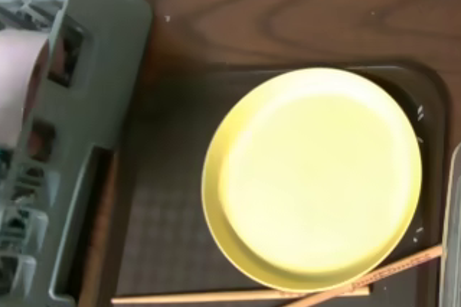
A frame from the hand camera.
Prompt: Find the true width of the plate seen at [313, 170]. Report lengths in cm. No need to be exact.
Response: 19

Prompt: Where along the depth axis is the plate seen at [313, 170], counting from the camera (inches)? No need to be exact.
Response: 16

